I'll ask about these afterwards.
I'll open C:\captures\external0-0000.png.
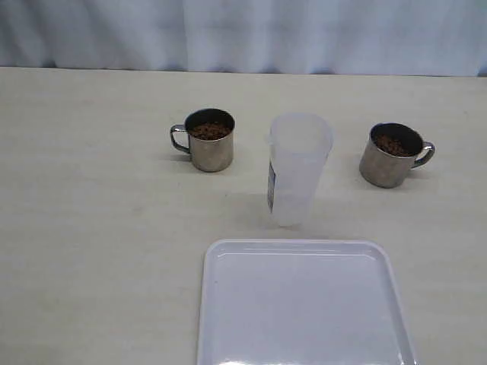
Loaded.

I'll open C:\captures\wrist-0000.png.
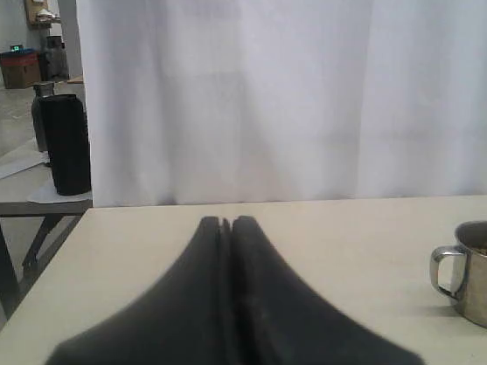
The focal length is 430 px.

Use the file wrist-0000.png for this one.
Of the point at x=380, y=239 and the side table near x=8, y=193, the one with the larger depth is the side table near x=8, y=193.
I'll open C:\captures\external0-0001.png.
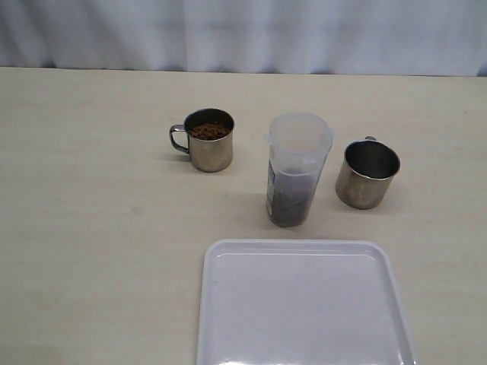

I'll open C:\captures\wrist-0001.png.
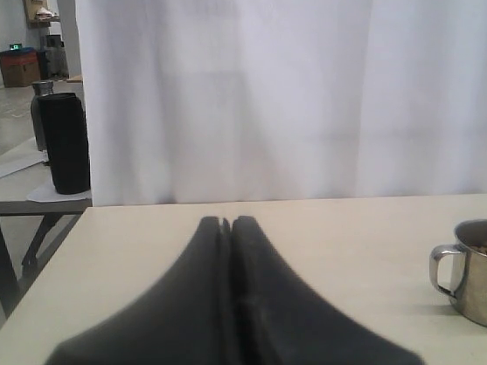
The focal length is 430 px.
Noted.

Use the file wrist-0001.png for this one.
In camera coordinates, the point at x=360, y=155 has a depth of 70 centimetres.
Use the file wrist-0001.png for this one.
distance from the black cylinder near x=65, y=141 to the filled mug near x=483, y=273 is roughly 67 centimetres
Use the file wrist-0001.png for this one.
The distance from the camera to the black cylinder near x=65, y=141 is 77 centimetres.
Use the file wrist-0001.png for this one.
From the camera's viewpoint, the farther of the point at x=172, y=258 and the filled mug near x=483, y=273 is the point at x=172, y=258.
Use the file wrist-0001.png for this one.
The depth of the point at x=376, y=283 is 51 centimetres.
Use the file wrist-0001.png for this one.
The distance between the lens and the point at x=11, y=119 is 371 centimetres.
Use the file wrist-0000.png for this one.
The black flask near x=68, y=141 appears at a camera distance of 77 centimetres.
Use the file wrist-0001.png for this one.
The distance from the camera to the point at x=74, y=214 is 83 centimetres.
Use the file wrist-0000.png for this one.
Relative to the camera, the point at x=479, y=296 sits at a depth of 42 centimetres.
